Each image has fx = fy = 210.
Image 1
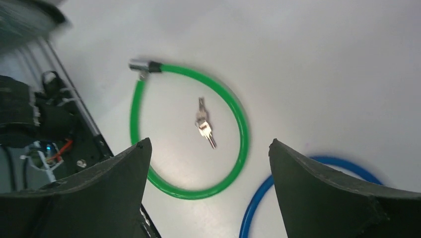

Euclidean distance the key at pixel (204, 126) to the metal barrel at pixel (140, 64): 15.8 cm
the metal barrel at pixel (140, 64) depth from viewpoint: 37.0 cm
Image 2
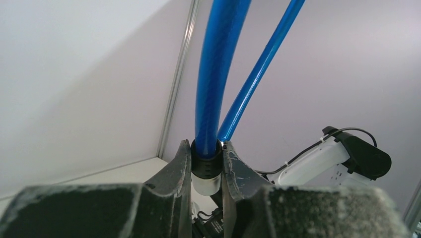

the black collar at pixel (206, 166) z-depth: 12.1 cm
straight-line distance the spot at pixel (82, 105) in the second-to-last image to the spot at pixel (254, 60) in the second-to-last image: 32.4 cm
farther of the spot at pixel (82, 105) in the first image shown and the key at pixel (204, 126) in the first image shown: The spot at pixel (82, 105) in the first image shown
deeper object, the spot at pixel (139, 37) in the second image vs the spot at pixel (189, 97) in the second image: The spot at pixel (189, 97) in the second image
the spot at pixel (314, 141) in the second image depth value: 81.6 cm
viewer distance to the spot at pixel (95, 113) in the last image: 76.4 cm
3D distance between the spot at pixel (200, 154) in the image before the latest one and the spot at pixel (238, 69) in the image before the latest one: 14.6 cm
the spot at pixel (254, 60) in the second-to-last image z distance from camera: 33.1 cm
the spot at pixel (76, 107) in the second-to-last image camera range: 39.5 cm
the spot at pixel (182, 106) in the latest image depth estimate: 109.8 cm
